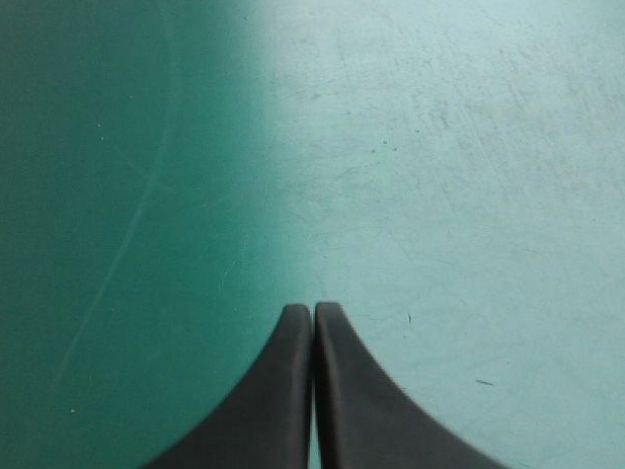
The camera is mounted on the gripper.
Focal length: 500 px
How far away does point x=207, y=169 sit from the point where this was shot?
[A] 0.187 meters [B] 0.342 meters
[B]
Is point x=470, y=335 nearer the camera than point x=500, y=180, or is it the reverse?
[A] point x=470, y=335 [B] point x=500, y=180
[A]
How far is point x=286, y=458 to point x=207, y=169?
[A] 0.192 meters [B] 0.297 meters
[B]
